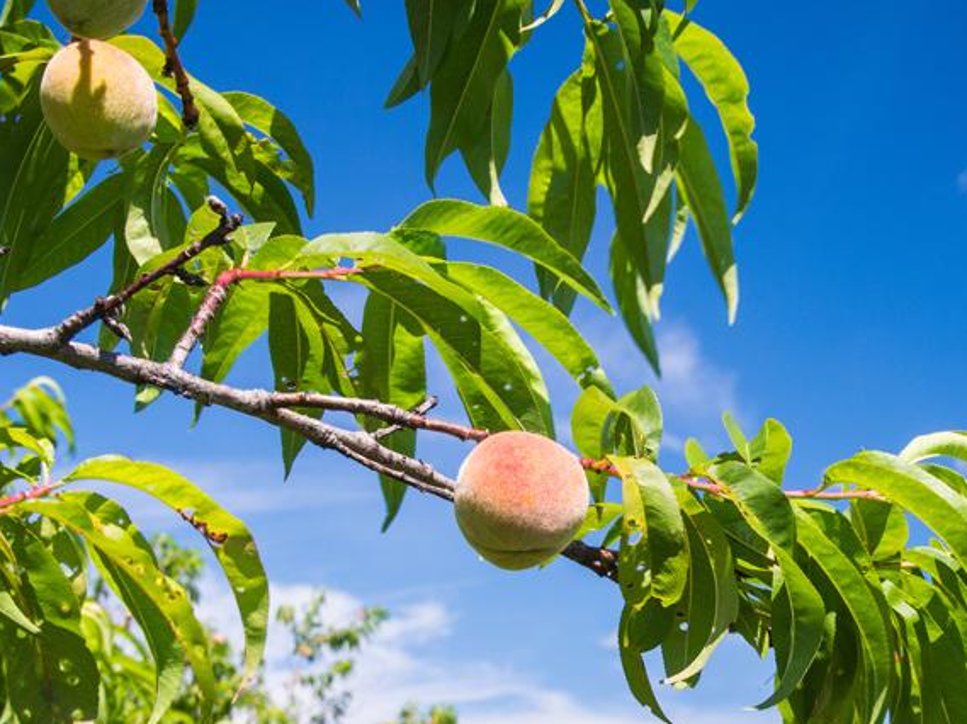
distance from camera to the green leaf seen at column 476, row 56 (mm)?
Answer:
643 mm
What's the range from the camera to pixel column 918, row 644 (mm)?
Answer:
648 mm
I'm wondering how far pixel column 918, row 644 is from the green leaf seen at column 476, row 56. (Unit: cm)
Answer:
29.7 cm
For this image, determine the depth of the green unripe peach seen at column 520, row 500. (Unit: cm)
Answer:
62.0 cm
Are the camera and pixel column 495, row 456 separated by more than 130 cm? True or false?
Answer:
false
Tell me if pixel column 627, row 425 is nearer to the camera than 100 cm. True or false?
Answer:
true
